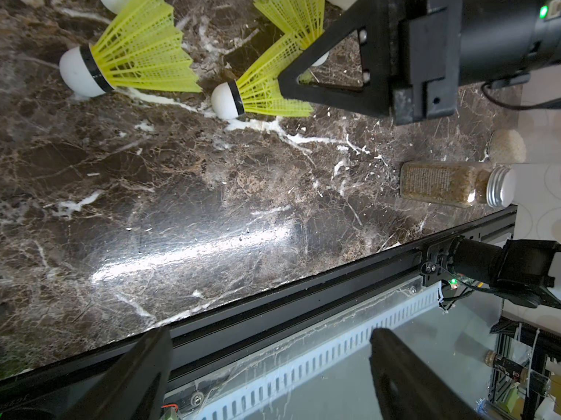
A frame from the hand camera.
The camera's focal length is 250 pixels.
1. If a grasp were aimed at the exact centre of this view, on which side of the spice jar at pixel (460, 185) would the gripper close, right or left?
left
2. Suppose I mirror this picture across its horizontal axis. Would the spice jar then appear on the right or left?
right
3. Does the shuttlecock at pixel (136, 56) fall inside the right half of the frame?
no
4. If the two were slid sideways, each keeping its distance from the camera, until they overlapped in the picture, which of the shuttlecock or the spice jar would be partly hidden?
the spice jar
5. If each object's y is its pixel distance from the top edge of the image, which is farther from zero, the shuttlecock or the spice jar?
the spice jar
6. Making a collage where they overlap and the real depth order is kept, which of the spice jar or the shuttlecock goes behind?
the spice jar
